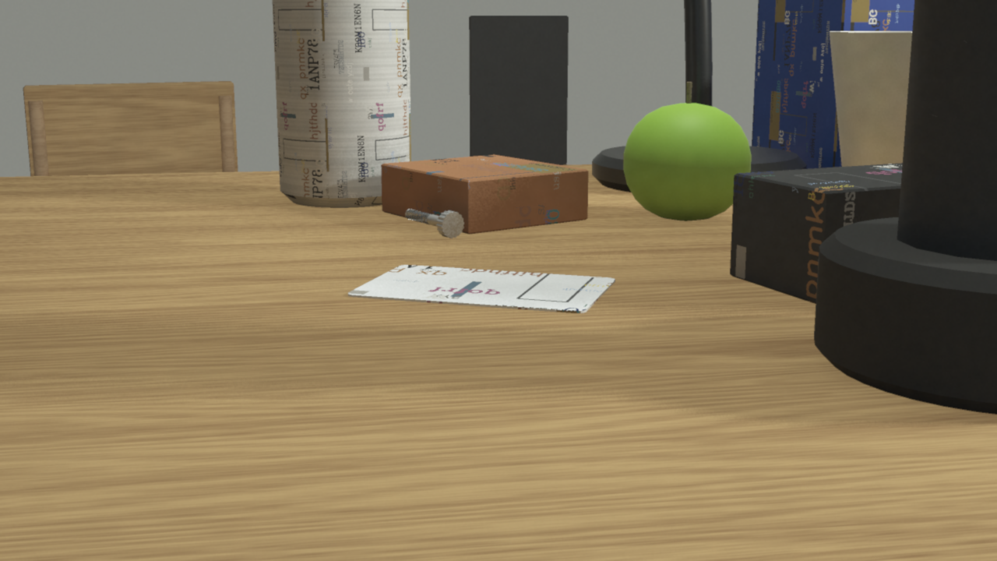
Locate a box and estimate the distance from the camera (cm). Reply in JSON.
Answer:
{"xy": [487, 191], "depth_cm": 53.2}

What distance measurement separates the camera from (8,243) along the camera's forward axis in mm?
511

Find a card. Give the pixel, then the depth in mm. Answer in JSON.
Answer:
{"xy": [487, 288], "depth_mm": 420}

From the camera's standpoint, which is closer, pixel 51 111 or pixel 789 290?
pixel 789 290

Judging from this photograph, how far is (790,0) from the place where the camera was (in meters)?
0.727

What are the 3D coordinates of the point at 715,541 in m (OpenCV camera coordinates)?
(0.040, 0.048, 0.218)

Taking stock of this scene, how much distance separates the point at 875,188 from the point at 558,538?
0.227 meters

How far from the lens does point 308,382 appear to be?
314mm

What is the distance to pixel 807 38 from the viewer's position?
71.2 centimetres

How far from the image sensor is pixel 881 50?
600 millimetres

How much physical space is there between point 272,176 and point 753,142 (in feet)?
1.040

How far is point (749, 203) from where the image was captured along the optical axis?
428mm

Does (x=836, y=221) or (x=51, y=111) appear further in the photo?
(x=51, y=111)

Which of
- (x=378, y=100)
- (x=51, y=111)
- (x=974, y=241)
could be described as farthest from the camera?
(x=51, y=111)

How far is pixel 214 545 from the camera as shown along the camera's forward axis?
0.710 ft

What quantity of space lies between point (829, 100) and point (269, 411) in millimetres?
496

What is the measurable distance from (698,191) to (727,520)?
327 mm

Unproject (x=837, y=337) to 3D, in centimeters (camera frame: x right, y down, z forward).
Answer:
(9.1, 1.5, 31.5)

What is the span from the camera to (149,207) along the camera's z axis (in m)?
0.609
